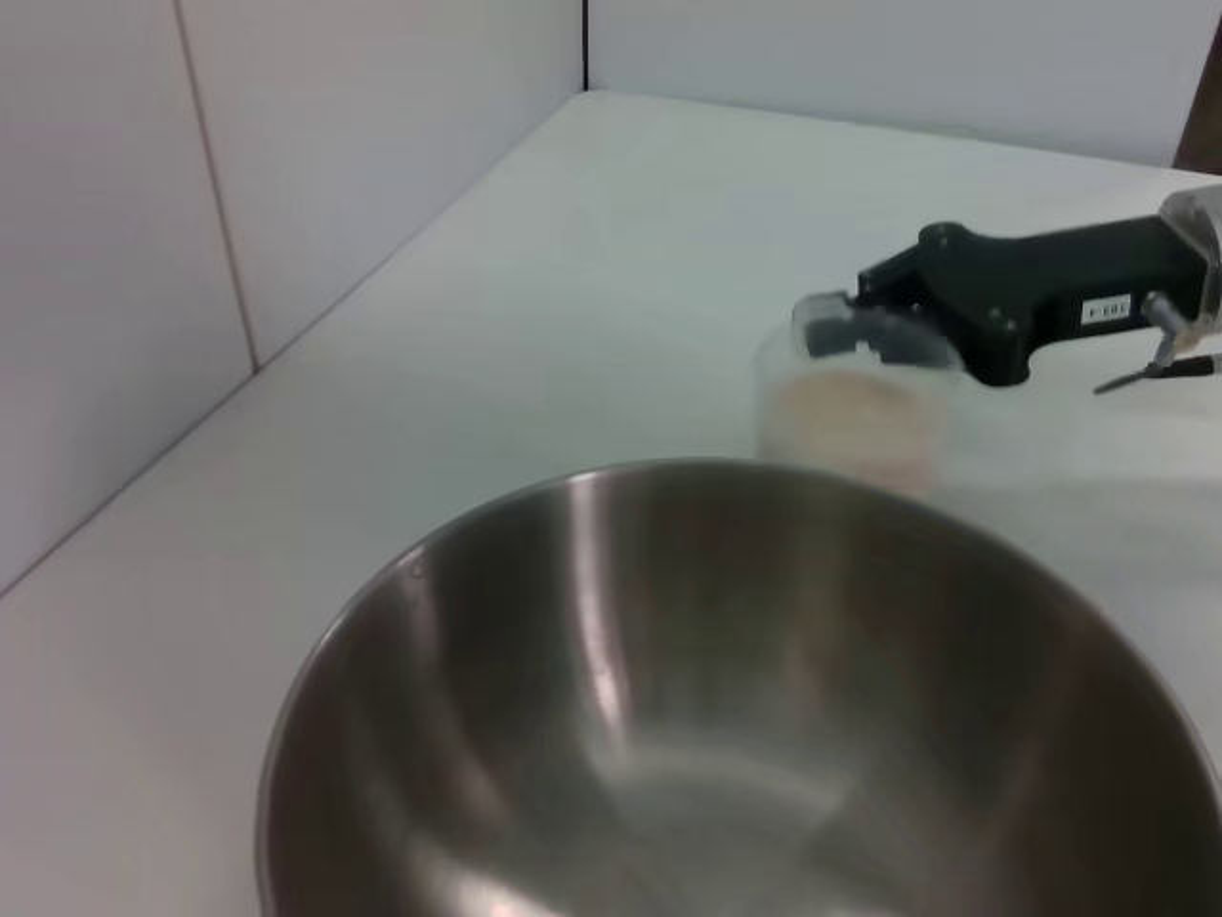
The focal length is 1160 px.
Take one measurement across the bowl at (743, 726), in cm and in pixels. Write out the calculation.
Actual span: about 22.8 cm
Edges: (293, 688), (1163, 688)
Span in pixels = 1163 - 293 = 870 px
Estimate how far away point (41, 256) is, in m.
0.427
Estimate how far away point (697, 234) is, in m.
0.673
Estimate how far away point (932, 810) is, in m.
0.358
